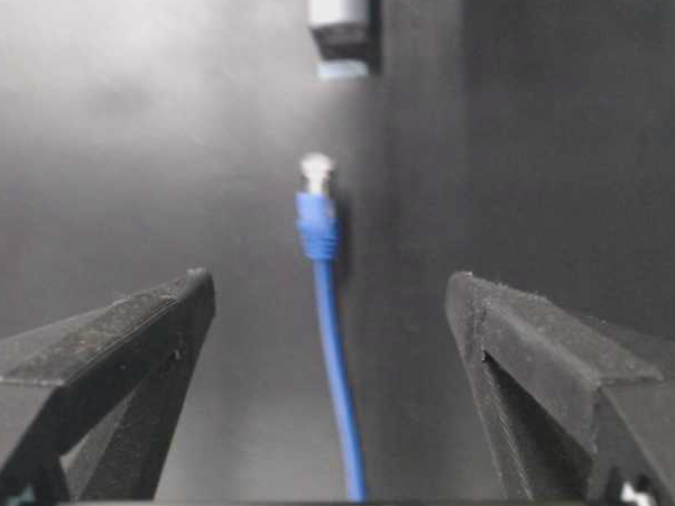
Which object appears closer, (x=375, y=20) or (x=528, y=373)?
(x=528, y=373)

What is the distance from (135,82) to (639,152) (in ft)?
0.613

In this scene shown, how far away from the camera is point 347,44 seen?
0.274m

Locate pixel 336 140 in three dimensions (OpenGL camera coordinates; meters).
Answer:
(0.000, 0.041, -0.269)

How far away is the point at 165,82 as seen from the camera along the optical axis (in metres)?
0.276

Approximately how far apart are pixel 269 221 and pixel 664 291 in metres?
0.140

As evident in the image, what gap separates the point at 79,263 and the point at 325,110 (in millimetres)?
108

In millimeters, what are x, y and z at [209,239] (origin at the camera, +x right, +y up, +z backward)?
(-47, 5, -267)

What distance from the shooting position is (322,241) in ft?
0.842

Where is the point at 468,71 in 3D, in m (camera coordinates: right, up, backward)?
(0.048, 0.066, -0.268)

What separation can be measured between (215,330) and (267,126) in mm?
78

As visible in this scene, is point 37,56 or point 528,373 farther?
point 37,56

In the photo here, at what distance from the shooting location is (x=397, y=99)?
26.9 centimetres

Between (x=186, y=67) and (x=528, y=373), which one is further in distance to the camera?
(x=186, y=67)

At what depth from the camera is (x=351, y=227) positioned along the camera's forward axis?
264 millimetres

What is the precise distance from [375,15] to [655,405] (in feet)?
0.707

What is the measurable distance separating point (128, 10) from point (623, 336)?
0.236 meters

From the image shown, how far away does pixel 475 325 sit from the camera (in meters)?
0.143

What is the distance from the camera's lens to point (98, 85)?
0.910 ft

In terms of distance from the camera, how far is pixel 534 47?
0.268 m

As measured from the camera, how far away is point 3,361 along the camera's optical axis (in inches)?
3.85
